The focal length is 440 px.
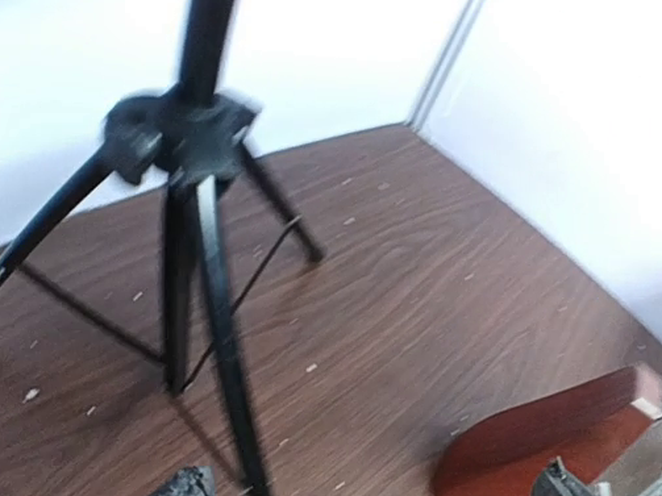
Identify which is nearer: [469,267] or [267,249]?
[267,249]

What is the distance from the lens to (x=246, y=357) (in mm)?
388

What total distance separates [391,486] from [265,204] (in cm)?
35.3

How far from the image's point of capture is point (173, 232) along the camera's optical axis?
207mm

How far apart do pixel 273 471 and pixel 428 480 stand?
0.451ft

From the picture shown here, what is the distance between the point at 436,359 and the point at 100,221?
39.3 centimetres

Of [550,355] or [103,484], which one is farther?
[550,355]

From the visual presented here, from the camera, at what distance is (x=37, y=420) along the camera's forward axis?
0.283 metres

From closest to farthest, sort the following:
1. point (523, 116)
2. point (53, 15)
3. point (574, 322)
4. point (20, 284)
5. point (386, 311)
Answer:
1. point (53, 15)
2. point (20, 284)
3. point (386, 311)
4. point (574, 322)
5. point (523, 116)

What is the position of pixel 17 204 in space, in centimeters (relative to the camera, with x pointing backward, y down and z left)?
(-38.1, -4.8, 32.4)

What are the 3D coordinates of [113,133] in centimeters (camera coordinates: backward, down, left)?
(-15.4, -4.4, 8.4)

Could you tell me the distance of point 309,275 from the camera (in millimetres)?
481

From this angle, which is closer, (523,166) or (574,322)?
(574,322)

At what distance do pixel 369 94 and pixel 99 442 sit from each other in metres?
0.627

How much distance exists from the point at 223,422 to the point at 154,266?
0.178m

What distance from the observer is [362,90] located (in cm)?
68.9

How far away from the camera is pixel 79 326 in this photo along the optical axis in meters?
0.353

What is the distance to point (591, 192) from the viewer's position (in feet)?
2.223

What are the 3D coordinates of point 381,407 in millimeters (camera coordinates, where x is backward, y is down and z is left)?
(-388, 147, -45)

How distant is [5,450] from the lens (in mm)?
256

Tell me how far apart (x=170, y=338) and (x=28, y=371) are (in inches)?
6.41

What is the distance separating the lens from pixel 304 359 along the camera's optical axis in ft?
1.324

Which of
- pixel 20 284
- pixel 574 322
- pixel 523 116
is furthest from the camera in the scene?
pixel 523 116
